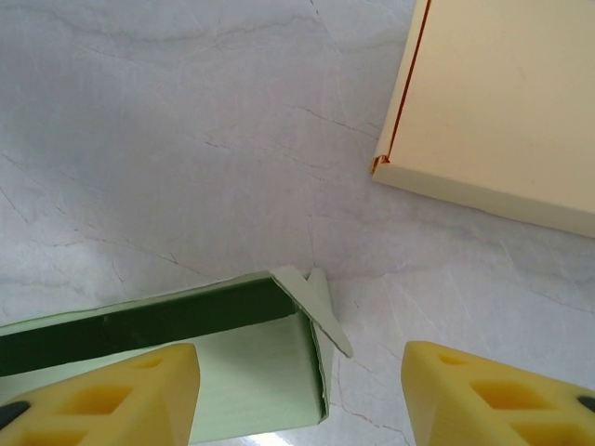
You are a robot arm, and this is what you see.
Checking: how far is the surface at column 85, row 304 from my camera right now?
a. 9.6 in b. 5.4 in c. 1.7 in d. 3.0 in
a
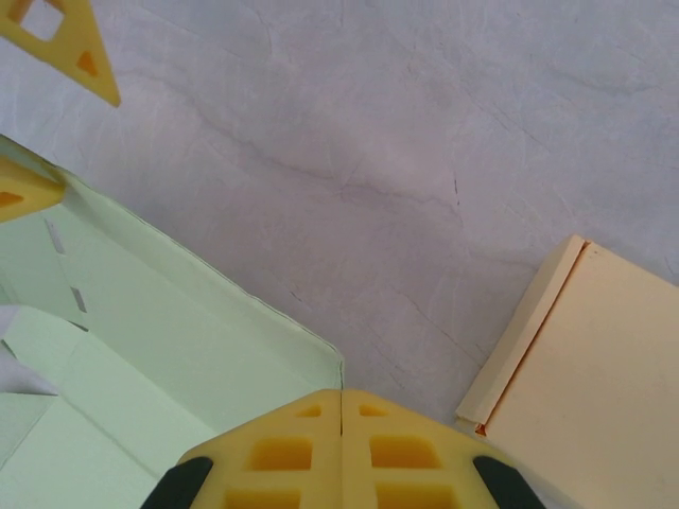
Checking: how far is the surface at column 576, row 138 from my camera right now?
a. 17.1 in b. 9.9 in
b
